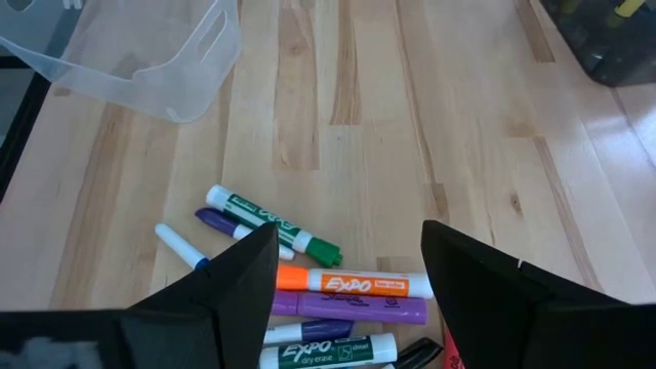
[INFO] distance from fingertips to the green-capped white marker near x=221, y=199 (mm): 188
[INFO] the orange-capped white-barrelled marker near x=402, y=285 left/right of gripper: right
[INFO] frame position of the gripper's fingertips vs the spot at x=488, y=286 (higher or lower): higher
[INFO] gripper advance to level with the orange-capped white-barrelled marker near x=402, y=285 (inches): 4
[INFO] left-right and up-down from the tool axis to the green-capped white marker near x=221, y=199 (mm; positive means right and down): -95, 53
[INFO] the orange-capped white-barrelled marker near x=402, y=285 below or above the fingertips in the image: below
